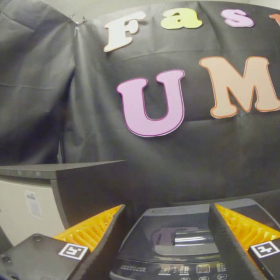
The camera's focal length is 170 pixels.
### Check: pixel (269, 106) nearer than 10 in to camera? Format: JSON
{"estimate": false}

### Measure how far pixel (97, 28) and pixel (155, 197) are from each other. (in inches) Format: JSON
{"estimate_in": 40}

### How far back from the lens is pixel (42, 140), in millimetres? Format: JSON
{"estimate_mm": 675}

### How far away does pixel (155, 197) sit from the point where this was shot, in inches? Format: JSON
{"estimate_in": 22}

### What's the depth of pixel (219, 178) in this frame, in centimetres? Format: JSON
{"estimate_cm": 49}

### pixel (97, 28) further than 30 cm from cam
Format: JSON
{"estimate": true}

